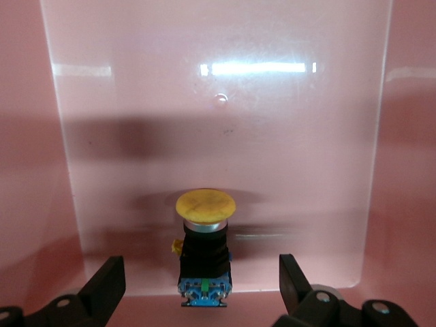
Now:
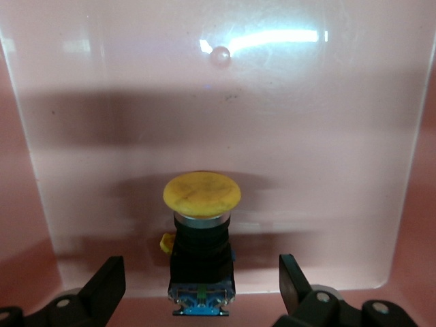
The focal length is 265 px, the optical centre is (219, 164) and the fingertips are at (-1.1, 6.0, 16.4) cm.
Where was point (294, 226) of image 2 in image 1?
[280, 232]
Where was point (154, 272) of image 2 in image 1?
[166, 269]
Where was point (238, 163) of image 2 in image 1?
[234, 182]
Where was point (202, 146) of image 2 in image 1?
[206, 168]
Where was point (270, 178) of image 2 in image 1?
[260, 194]
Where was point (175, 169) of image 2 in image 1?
[185, 186]
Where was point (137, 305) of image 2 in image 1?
[152, 298]
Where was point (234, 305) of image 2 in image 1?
[231, 298]
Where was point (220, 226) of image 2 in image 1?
[219, 231]
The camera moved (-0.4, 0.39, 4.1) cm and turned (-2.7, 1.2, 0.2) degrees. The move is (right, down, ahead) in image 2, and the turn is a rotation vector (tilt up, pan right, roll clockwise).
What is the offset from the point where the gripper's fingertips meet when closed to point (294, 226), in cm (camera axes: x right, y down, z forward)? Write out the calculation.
Match in image 1: (280, 232)
Lens distortion: small
With the camera's turn undone = (280, 232) rotated by (2.7, -1.2, -0.2) degrees = (274, 218)
Shift in x = 274 − 294 = -20 px
Pixels from centre = 274 − 219 = 55 px
Depth = (focal length × move right − pixels from centre × move ahead) ÷ shift = (265 × (-0.4) − 55 × 4.1) ÷ (-20) = (-106 − 225.5) ÷ (-20) = -331.5 ÷ (-20) = 16.6 cm
Right of the camera = (x − centre x) × depth ÷ focal length = (294 − 219) × 16.6 ÷ 265 = 4.7 cm
Down from the camera = (y − centre y) × depth ÷ focal length = (226 − 164) × 16.6 ÷ 265 = 3.9 cm
Offset = (right, down, depth) − fingertips = (4.7, 3.9, 16.6) − (-1.1, 6.0, 16.4) = (5.8, -2.1, 0.2) cm
Between the fingers? no
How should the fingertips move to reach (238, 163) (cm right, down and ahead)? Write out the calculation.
Match in image 1: (234, 182)
Lens distortion: small
With the camera's turn undone = (234, 182) rotated by (2.7, -1.2, -0.2) degrees = (228, 169)
Shift in x = 228 − 238 = -10 px
Pixels from centre = 228 − 219 = 9 px
Depth = (focal length × move right − pixels from centre × move ahead) ÷ shift = (265 × (-0.4) − 9 × 4.1) ÷ (-10) = (-106 − 36.9) ÷ (-10) = -142.9 ÷ (-10) = 14.3 cm
Right of the camera = (x − centre x) × depth ÷ focal length = (238 − 219) × 14.3 ÷ 265 = 1.0 cm
Down from the camera = (y − centre y) × depth ÷ focal length = (163 − 164) × 14.3 ÷ 265 = -0.1 cm
Offset = (right, down, depth) − fingertips = (1.0, -0.1, 14.3) − (-1.1, 6.0, 16.4) = (2.1, -6.1, -2.1) cm
Between the fingers? no
